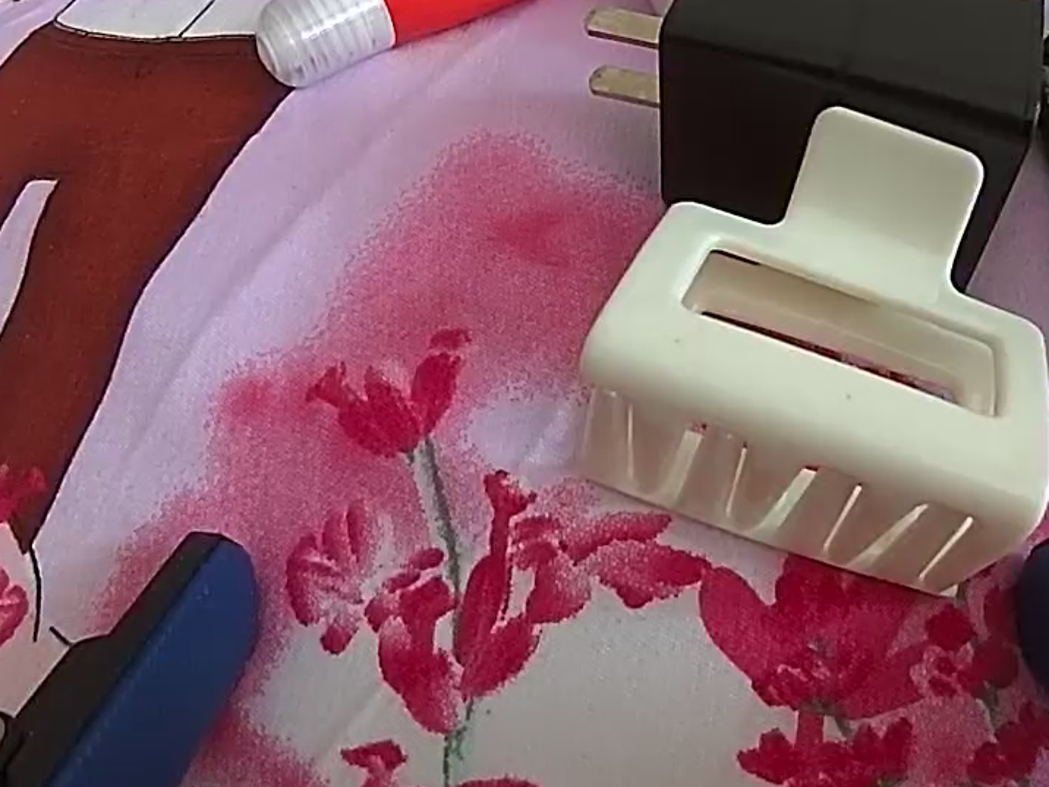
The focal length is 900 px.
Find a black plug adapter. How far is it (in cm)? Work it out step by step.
Pixel: (769, 34)
Opposite edges: (658, 59), (1029, 147)
Size in the image = √((1029 − 658)² + (147 − 59)²) = 381 px
Actual size ≈ 5.0 cm
Distance from the camera = focal length × actual size / size in the image = 900 × 5.0 / 381 = 11.8 cm
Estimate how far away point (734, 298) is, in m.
0.108
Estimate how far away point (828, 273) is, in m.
0.108
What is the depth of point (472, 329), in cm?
12.7
